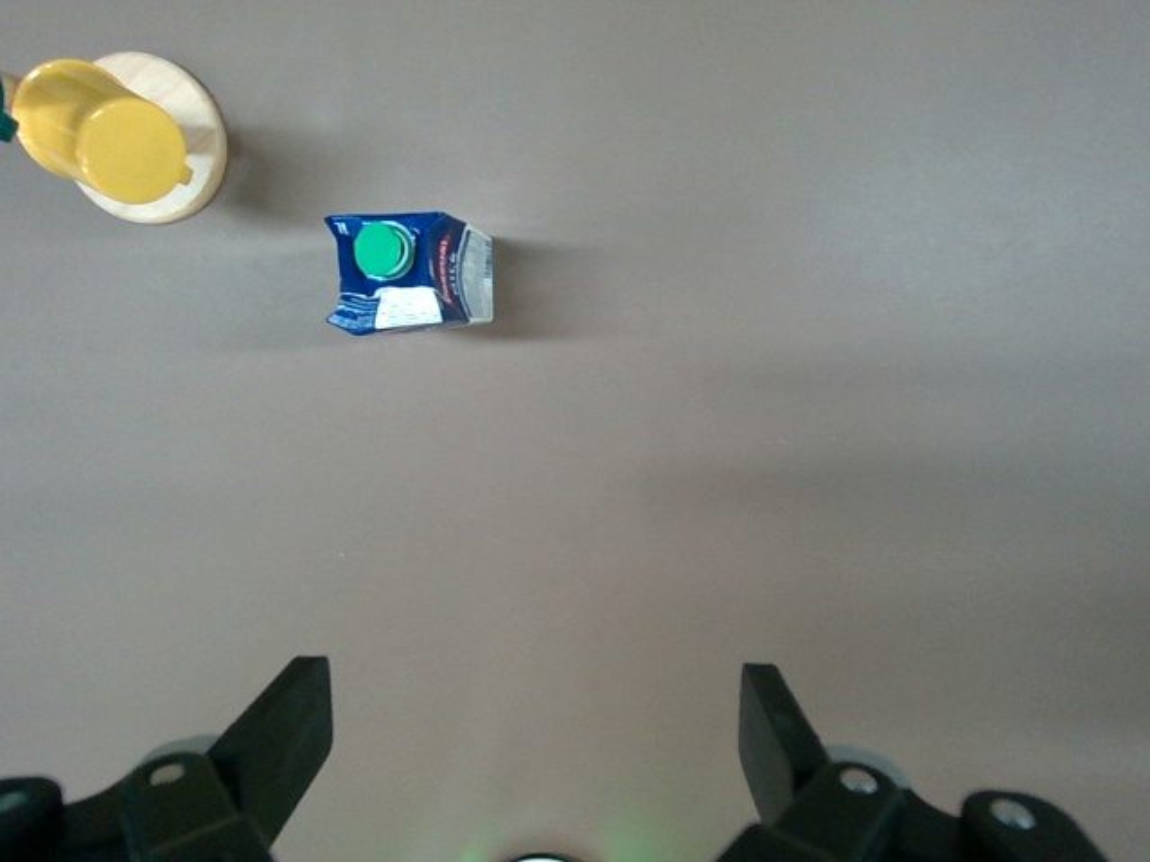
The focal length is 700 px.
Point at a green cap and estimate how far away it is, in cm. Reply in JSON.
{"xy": [385, 243], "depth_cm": 39.3}
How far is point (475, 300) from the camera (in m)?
0.54
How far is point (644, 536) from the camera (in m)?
0.64
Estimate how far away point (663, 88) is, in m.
0.56
